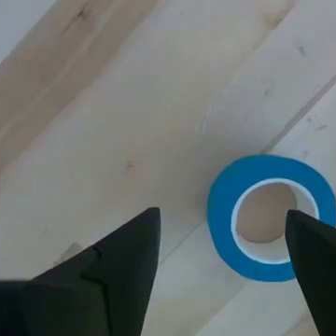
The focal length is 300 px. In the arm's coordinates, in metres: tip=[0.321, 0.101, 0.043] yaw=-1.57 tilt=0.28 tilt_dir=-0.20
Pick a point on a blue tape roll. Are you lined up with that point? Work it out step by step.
Blue tape roll: at (272, 216)
Spot straight below the gripper: (214, 204)
Error right in the picture ≈ 0.035 m
Error up in the picture ≈ -0.012 m
Picture right, in the arm's axes = (cos(yaw), sin(yaw)) = (cos(-1.57), sin(-1.57)) = (0.001, -1.000)
Picture up, in the arm's axes = (-sin(yaw), cos(yaw)) = (1.000, 0.001)
Move = error right × picture right + error up × picture up = 0.035 × (0.001, -1.000) + (-0.012) × (1.000, 0.001) = (-0.012, -0.035) m
New position = tip + move = (0.321, 0.101) + (-0.012, -0.035) = (0.309, 0.066) m
Distance to move = √((-0.012)² + (-0.035)²) = 0.037 m
Lined up (within 0.02 m)? 0.037 ≥ 0.02, so no
